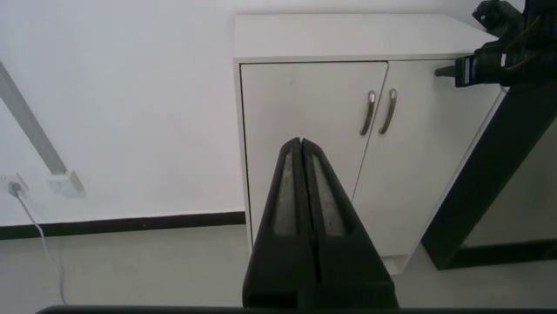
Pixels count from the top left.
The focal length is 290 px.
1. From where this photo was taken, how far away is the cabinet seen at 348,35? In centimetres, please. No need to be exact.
Around 53 centimetres.
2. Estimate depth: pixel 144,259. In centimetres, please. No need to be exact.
Around 101 centimetres.
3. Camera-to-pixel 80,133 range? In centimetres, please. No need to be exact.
Around 80 centimetres.
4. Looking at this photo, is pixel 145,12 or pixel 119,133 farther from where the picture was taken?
Pixel 119,133.
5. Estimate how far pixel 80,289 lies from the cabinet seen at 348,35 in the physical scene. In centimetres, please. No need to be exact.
Around 111 centimetres.
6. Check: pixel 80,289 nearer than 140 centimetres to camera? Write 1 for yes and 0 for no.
1
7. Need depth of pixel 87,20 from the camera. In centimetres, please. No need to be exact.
Around 63 centimetres.
